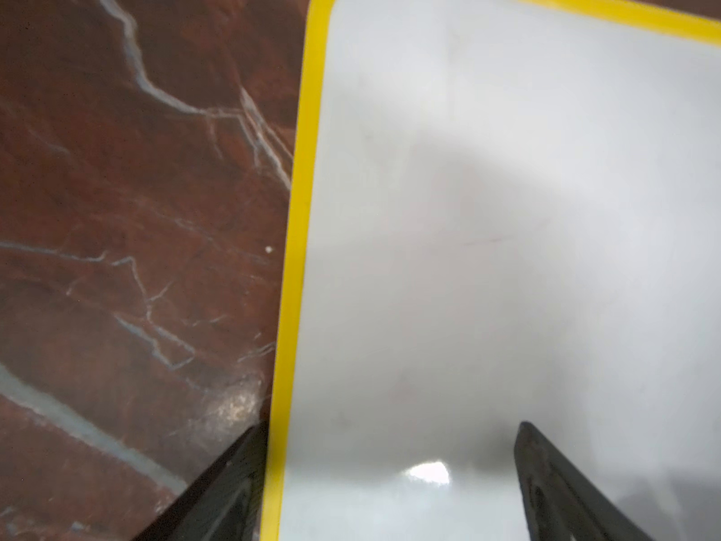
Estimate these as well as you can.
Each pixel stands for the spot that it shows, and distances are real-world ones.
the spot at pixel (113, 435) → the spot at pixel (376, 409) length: 81 mm
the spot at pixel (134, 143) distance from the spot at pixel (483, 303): 111 mm
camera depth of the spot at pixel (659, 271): 88 mm
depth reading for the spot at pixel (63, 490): 102 mm
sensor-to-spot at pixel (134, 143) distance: 91 mm
